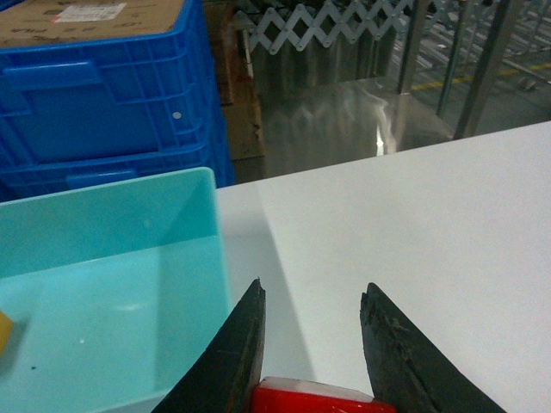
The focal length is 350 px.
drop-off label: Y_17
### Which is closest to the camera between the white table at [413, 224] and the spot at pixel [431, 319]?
spot at pixel [431, 319]

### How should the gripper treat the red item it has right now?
Grip firmly but don't squeeze hard.

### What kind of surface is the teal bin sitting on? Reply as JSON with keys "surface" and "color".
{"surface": "flat tabletop", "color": "white"}

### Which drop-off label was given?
Y_17

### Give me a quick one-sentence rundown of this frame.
A dark two-fingered gripper with something red between its fingers is over a white tabletop, next to an open teal bin, with blue plastic crates and metal framing behind.

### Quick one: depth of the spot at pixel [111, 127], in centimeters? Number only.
48.4

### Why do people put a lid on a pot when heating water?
It traps heat and steam, so the water boils faster.

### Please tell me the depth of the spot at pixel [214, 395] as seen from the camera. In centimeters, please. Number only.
6.2

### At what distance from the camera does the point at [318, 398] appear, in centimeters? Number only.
7.2

